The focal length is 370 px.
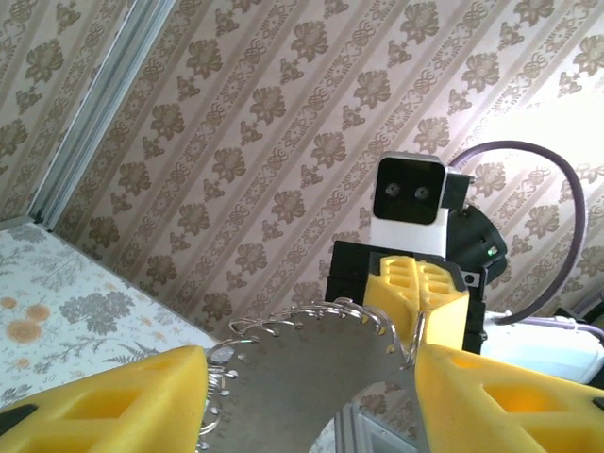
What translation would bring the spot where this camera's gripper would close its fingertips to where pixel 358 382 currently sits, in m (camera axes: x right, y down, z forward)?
(0.020, 0.030, 0.058)

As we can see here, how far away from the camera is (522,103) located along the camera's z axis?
26.22 inches

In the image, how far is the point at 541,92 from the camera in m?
0.660

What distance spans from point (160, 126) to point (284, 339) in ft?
2.181

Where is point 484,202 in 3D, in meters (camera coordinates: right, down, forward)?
(0.350, -0.048, 0.714)

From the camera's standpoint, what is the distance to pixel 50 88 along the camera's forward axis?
1.875ft

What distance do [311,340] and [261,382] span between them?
2.8 centimetres

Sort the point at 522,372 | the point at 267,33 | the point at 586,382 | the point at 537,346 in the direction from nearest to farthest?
the point at 522,372 → the point at 537,346 → the point at 586,382 → the point at 267,33

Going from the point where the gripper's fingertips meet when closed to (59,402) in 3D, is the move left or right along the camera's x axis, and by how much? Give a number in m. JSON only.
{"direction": "left", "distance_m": 0.046}

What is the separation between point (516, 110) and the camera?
670 mm

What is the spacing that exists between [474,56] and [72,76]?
0.688 meters

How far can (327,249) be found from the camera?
0.751 meters

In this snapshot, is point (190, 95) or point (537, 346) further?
point (190, 95)

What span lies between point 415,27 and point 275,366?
67.3 centimetres

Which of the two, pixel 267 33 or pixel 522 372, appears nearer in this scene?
pixel 522 372

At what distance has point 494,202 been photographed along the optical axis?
0.714m

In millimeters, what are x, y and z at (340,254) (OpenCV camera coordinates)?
(23, 18, 241)

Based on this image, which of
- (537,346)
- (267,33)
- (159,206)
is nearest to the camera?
(537,346)

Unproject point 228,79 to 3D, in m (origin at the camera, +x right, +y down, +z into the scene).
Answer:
(-0.141, -0.272, 0.676)

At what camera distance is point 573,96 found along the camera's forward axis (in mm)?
659

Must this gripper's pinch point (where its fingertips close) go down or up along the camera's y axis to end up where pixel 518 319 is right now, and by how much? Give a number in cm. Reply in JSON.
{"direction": "down", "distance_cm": 5.4}

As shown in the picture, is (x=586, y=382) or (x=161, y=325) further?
(x=161, y=325)

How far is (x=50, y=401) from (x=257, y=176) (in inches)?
26.31

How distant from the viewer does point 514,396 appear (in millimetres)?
72

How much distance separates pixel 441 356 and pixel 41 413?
0.254 ft

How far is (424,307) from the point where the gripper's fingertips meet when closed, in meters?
0.086

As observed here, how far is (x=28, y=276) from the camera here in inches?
22.61
